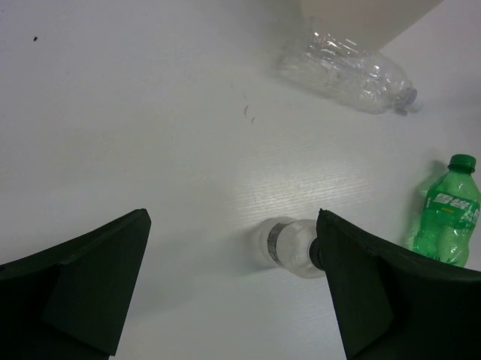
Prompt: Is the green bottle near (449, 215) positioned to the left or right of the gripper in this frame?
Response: right

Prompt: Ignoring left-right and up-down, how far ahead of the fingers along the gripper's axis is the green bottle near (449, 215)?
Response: 12.5 cm

